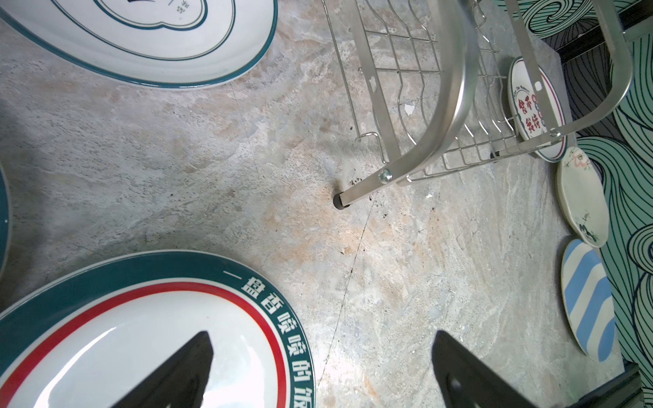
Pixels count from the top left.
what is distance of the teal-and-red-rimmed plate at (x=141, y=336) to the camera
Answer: 15.3cm.
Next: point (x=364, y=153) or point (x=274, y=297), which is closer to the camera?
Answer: Point (x=274, y=297).
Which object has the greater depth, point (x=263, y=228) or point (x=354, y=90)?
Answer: Point (x=354, y=90).
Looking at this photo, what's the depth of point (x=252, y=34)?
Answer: 20.7cm.
